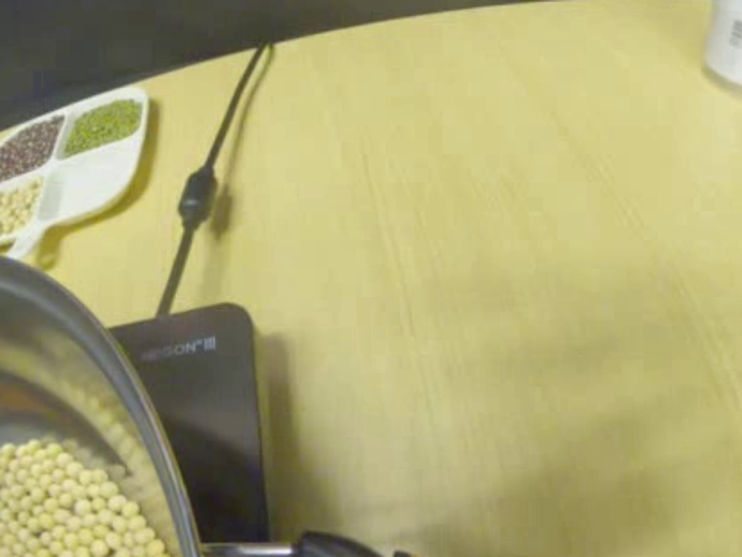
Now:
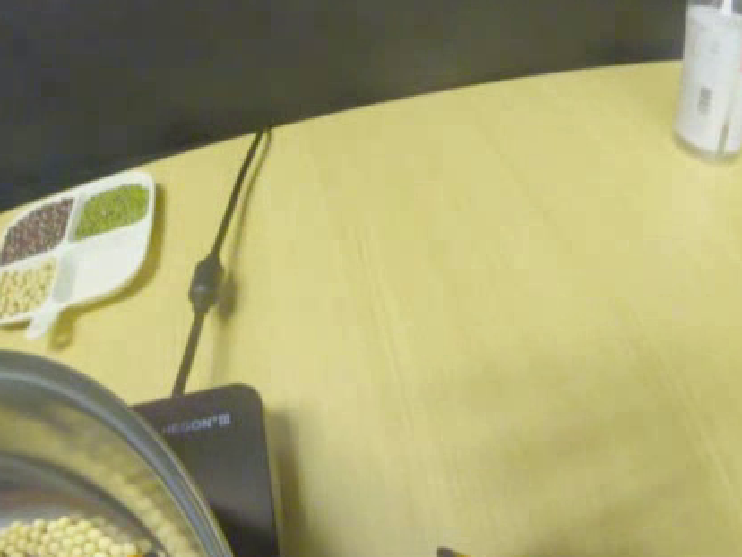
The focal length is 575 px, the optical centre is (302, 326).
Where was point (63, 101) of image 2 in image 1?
[56, 20]
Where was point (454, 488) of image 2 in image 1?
[457, 418]
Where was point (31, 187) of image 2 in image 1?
[21, 108]
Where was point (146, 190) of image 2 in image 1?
[139, 106]
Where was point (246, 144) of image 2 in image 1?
[246, 58]
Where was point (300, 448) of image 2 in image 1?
[294, 375]
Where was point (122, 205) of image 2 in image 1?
[114, 121]
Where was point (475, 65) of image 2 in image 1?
out of view
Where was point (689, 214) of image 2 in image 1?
[714, 147]
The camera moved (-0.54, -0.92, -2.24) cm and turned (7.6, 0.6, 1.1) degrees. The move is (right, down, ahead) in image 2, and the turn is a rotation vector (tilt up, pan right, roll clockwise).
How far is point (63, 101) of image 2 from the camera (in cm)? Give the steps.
Same point in image 1: (56, 20)
Lens distortion: too large to triangulate
Depth by eye ≈ 46.3 cm
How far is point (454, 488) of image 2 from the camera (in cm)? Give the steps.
Same point in image 1: (457, 418)
Lens distortion: too large to triangulate
Depth by eye ≈ 26.5 cm
